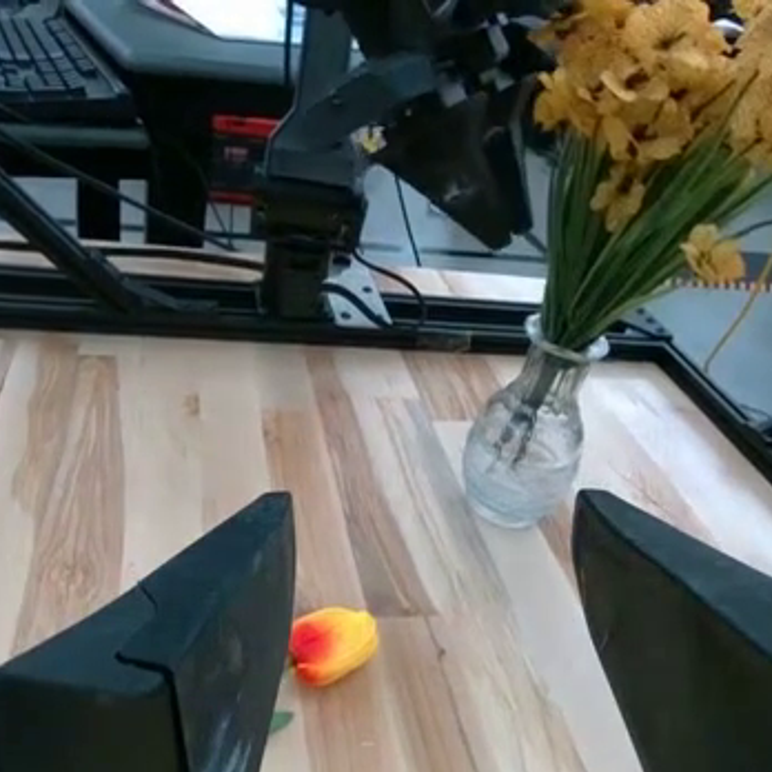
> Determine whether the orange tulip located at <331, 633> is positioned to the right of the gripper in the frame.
no
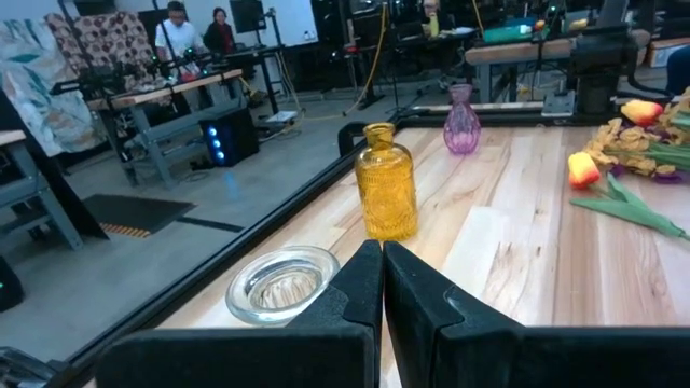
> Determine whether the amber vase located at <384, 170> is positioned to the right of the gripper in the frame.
yes
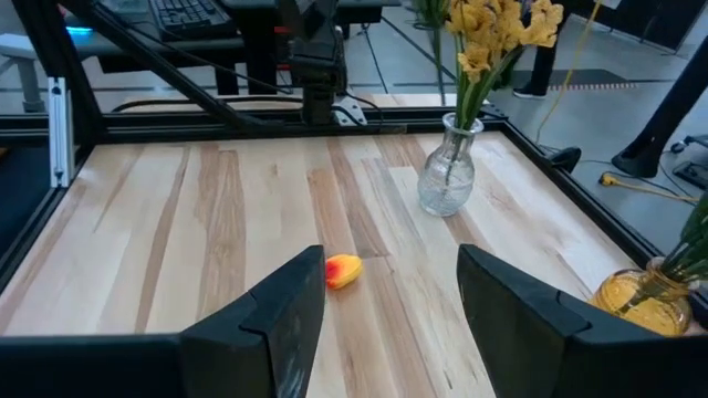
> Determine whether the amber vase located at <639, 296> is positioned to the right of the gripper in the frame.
yes
